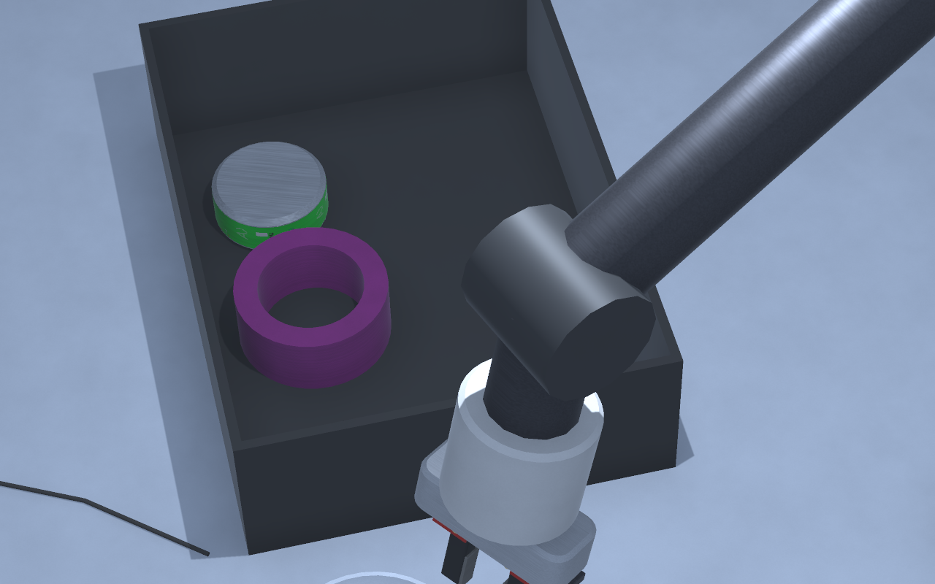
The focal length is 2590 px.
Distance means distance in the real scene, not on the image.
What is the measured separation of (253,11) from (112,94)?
0.17 meters

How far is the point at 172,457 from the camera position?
1805 mm

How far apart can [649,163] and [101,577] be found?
67.0 centimetres

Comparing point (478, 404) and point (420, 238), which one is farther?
point (420, 238)

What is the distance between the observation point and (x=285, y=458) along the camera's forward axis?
1679 mm

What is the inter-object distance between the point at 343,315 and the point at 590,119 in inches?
9.03

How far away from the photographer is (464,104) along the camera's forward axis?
201.1 cm

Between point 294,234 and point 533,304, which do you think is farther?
point 294,234

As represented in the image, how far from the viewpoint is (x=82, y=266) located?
1917 mm

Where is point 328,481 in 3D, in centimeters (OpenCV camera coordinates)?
(-9.2, 12.5, 170.9)

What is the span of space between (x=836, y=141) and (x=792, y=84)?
0.79 meters

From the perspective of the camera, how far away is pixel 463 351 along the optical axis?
6.089 feet

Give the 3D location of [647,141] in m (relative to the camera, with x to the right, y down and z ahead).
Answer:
(0.138, -0.115, 1.986)

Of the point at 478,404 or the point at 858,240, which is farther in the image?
the point at 858,240

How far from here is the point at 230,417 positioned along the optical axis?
1677mm

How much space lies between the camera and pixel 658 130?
6.539 feet

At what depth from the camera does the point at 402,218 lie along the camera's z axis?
1937 mm

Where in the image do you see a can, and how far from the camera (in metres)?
[269,192], 1.910 metres
